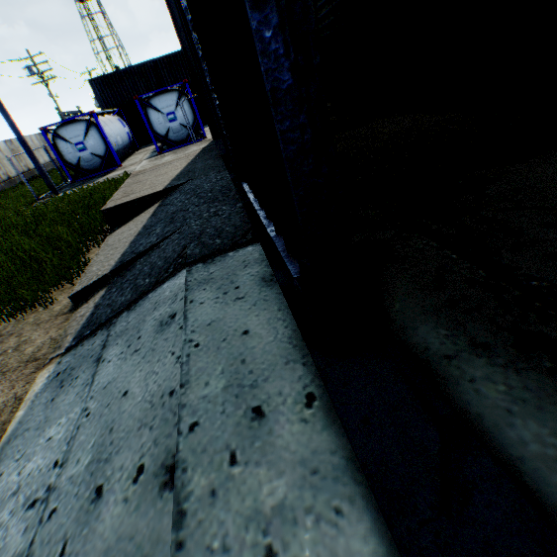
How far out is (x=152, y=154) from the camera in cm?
1825

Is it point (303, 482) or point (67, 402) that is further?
point (67, 402)

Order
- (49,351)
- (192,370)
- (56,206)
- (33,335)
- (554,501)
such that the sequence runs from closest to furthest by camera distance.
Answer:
1. (554,501)
2. (192,370)
3. (49,351)
4. (33,335)
5. (56,206)

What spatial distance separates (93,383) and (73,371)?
24.8 inches

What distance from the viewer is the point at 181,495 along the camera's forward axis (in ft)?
5.00

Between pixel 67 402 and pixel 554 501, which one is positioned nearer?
pixel 554 501

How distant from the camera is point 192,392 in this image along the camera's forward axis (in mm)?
2018

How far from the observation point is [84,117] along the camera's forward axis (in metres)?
16.7

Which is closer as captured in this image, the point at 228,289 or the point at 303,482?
the point at 303,482

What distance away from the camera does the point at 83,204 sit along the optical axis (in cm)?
1001

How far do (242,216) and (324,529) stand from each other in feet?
12.0

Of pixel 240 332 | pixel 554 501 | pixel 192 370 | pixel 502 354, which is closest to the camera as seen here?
pixel 554 501

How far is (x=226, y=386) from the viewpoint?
1.99m

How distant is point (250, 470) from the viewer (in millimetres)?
1540

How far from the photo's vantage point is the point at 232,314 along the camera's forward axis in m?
2.58

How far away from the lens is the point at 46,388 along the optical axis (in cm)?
331

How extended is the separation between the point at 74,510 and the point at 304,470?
1399 millimetres

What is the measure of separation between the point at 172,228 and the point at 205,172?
3097mm

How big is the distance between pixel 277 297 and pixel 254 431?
1.13m

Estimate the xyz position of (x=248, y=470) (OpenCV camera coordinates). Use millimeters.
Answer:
(-145, 909, 1542)

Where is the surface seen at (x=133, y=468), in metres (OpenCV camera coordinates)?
(-0.82, 1.07, 1.80)

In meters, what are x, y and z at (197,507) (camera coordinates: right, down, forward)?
(-0.37, 1.03, 1.47)

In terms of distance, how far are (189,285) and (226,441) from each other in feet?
5.82
